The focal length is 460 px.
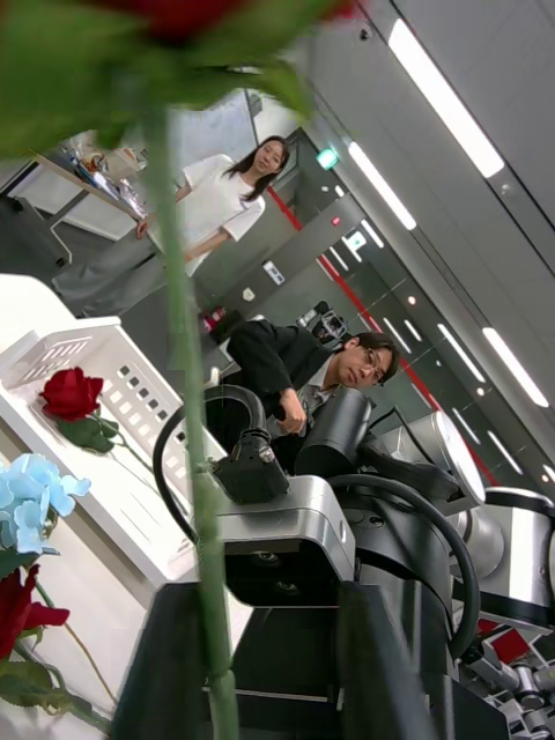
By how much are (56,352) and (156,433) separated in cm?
23.5

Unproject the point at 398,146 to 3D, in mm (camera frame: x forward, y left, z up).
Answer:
(4463, -1220, 2226)

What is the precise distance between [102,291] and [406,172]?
353.0cm

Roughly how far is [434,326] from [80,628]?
5486 millimetres

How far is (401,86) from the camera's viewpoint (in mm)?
3810

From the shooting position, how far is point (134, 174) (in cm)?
282.2

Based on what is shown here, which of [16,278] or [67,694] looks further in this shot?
[16,278]

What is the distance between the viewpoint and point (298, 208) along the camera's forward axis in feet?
18.656

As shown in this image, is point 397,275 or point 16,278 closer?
point 16,278

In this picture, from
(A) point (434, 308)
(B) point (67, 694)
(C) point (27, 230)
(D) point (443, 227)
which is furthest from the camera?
(A) point (434, 308)

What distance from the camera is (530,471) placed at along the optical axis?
546.8 cm

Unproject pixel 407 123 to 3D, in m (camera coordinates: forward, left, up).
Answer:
(4.109, -1.209, 2.264)

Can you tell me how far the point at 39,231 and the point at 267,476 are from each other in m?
3.604

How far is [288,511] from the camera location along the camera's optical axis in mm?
132

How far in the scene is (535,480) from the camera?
547.0 centimetres

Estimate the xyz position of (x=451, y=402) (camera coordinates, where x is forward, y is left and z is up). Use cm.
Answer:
(549.2, -213.9, -39.4)

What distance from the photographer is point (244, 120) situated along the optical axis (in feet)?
13.221

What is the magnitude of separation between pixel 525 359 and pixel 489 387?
0.520 meters

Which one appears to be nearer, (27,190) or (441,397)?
(27,190)

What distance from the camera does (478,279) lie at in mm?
4962

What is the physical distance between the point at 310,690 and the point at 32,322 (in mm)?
782

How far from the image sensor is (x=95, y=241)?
4117 mm

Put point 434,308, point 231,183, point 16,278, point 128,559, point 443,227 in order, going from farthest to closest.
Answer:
point 434,308
point 443,227
point 231,183
point 16,278
point 128,559
